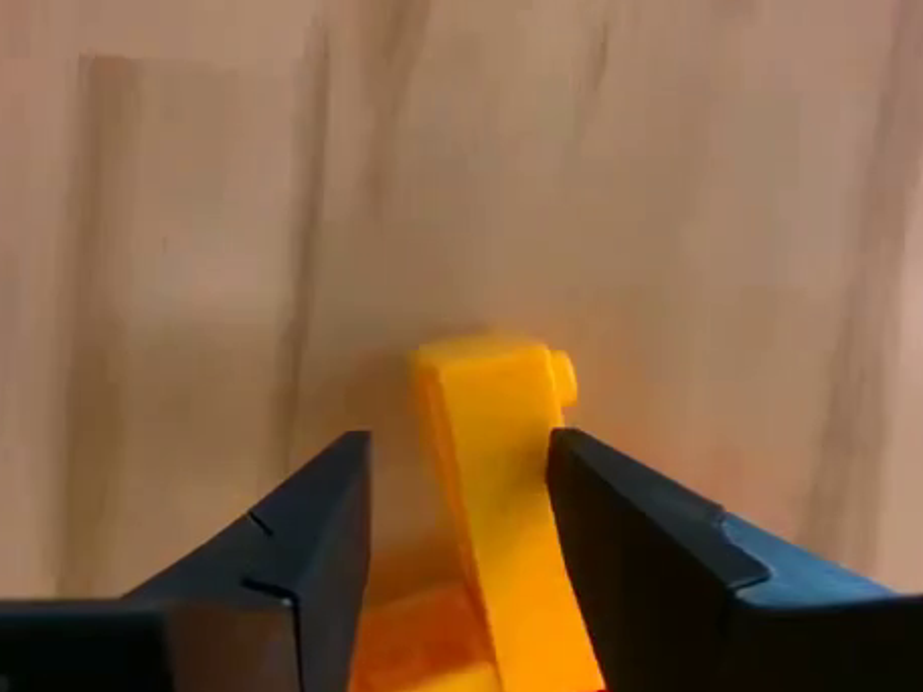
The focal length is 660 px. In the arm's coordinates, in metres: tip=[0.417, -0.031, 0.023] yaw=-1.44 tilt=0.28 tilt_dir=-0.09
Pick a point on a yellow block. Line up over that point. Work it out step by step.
Yellow block: pixel (494, 502)
Going straight down, the gripper lands at: (477, 464)
Gap right in the picture ≈ 0.003 m
Gap up in the picture ≈ -0.007 m
Picture right, in the arm's axes = (cos(yaw), sin(yaw)) = (cos(-1.44), sin(-1.44)) = (0.130, -0.991)
Picture up, in the arm's axes = (-sin(yaw), cos(yaw)) = (0.991, 0.130)
Move = gap right × picture right + gap up × picture up = 0.003 × (0.130, -0.991) + (-0.007) × (0.991, 0.130) = (-0.007, -0.004) m
Goal = tip + move = (0.417, -0.031) + (-0.007, -0.004) = (0.410, -0.035) m
Distance to move = √((-0.007)² + (-0.004)²) = 0.008 m
Lined up before moving (within 0.02 m)? 0.008 < 0.02, so yes
